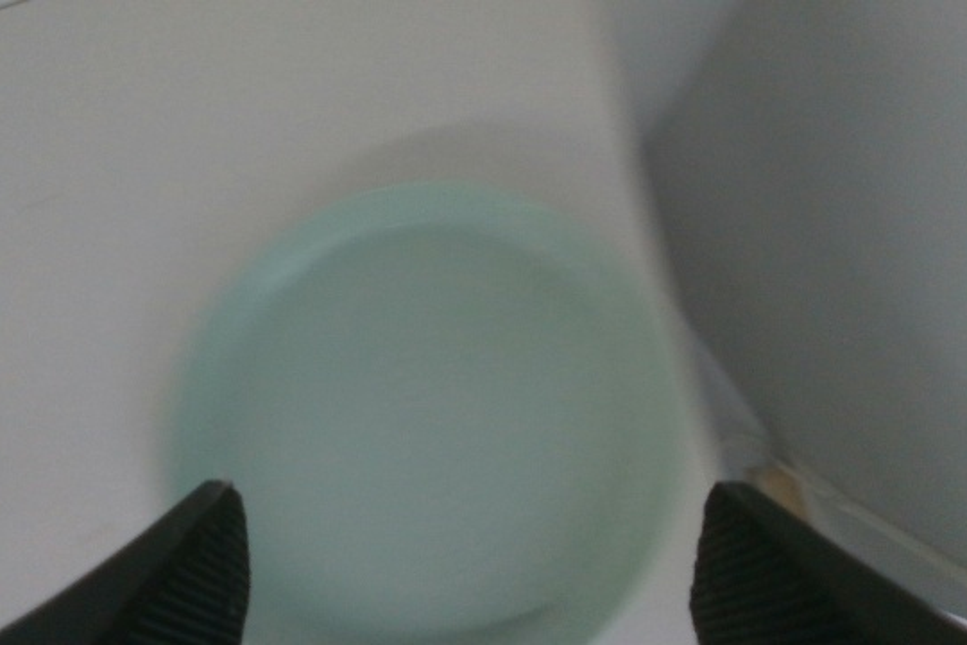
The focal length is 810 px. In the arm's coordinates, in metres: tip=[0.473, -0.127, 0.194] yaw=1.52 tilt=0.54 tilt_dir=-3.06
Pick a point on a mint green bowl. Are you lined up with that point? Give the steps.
Mint green bowl: at (430, 405)
Spot straight below the gripper: (483, 502)
Offset right in the image ~ -0.020 m
Offset up in the image ~ 0.035 m
Image right, in the arm's axes = (cos(yaw), sin(yaw)) = (cos(1.52), sin(1.52)) = (0.051, 0.999)
Image up, in the arm's axes = (-sin(yaw), cos(yaw)) = (-0.999, 0.051)
Move = offset right * image right + offset up * image up = -0.020 * (0.051, 0.999) + 0.035 * (-0.999, 0.051) = (-0.036, -0.018) m
New position = tip + move = (0.473, -0.127) + (-0.036, -0.018) = (0.437, -0.145) m
Length of the move = sqrt((-0.036)**2 + (-0.018)**2) = 0.040 m
Lined up (within 0.02 m)? 0.040 >= 0.02, so no
